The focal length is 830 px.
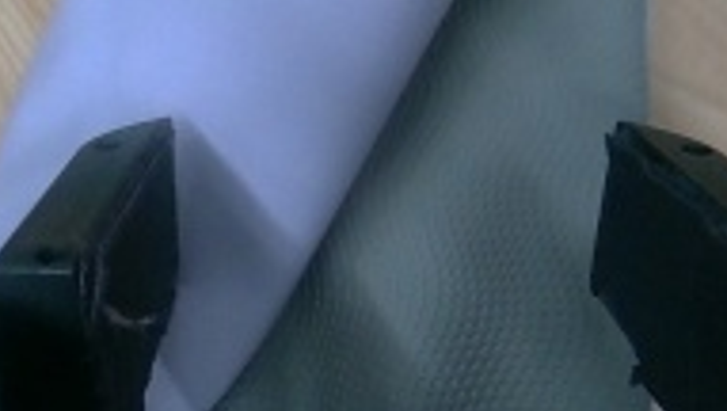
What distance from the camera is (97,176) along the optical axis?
0.078 m

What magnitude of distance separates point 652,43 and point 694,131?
0.059ft

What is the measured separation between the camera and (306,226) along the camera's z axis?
9.8 centimetres

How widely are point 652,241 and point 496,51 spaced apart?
5.0 cm

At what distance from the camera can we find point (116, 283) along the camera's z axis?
0.237ft

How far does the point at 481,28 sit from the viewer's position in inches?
5.12

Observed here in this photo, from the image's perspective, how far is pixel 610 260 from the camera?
95mm

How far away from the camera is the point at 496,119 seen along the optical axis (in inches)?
4.74

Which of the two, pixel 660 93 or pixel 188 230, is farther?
pixel 660 93

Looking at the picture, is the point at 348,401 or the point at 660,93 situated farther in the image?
the point at 660,93

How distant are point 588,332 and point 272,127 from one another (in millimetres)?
46

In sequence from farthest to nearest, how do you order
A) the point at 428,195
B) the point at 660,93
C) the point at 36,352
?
the point at 660,93, the point at 428,195, the point at 36,352

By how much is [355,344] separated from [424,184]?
0.081ft

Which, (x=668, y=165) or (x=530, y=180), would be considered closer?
(x=668, y=165)

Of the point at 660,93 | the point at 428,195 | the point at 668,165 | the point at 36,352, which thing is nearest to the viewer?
the point at 36,352

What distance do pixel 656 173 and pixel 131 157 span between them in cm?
5.4

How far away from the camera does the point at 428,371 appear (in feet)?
0.322

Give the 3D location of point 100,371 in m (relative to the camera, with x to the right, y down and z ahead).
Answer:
(-0.022, 0.014, 0.068)

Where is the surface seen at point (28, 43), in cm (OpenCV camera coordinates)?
(-6.4, -3.1, 15.1)

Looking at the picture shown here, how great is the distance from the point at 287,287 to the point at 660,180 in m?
0.043

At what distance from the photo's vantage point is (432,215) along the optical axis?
0.358ft

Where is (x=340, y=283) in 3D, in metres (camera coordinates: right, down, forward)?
(-0.003, 0.010, 0.104)

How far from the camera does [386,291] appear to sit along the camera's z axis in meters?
0.102
